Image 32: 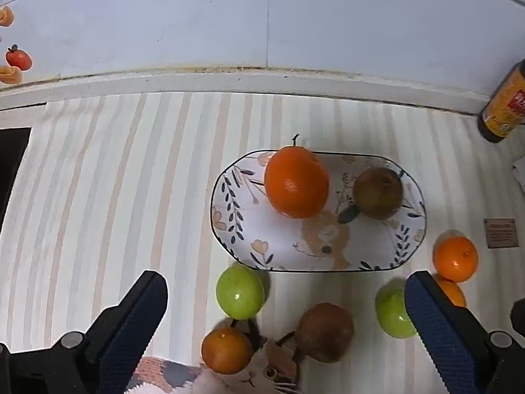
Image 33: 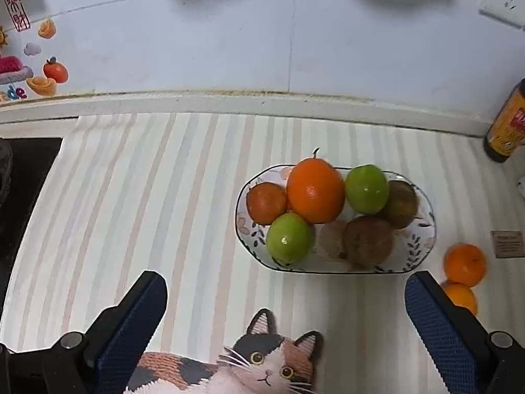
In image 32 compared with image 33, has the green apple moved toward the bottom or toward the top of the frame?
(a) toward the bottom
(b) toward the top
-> (a)
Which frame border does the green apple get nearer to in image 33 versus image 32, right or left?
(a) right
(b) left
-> (a)
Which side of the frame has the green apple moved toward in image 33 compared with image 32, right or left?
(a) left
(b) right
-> (b)
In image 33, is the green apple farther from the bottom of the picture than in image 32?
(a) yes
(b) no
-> (a)
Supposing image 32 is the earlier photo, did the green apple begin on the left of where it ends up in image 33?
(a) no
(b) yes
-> (b)
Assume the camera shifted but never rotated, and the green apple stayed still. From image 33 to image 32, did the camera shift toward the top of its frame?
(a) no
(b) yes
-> (b)
